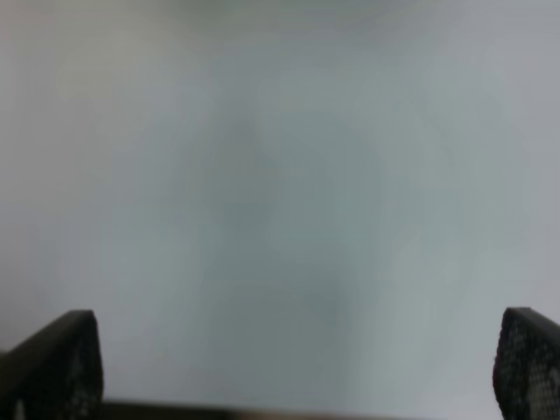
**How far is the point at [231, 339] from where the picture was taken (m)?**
The camera is 0.308 metres from the point at [231, 339].

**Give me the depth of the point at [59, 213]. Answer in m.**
Its depth is about 0.319 metres.

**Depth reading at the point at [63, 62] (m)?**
The camera is 0.325 metres from the point at [63, 62].

